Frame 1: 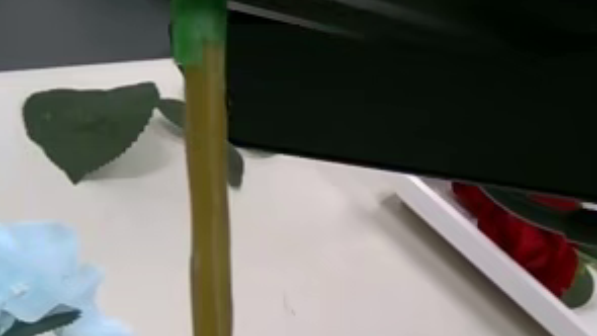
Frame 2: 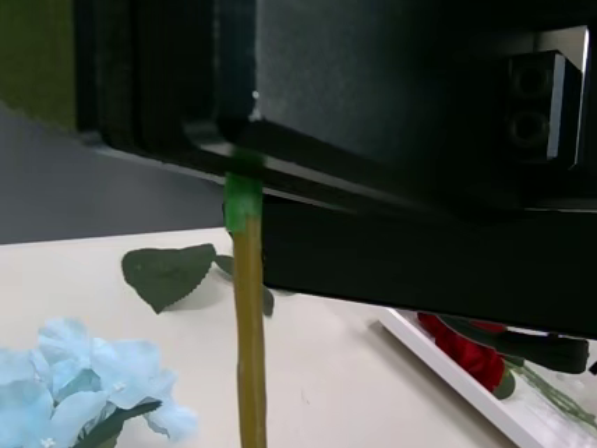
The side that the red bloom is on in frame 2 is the right.
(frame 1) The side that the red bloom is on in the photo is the right.
